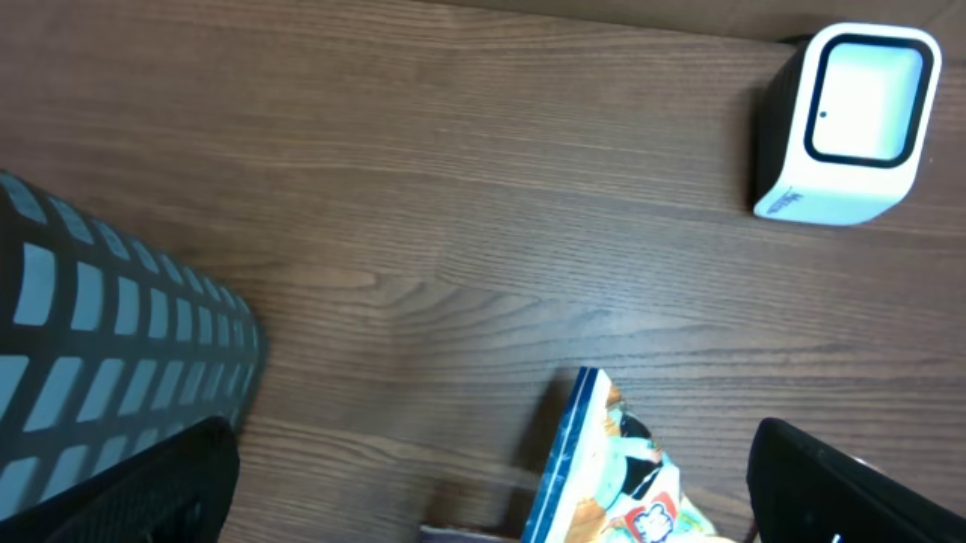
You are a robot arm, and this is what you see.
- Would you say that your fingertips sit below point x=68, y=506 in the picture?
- no
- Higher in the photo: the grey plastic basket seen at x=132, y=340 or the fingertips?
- the grey plastic basket seen at x=132, y=340
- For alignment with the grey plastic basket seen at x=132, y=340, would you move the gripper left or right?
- left
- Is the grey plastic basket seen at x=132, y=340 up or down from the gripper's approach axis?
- down
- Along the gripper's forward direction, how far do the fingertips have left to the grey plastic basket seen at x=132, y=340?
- 10.3 cm
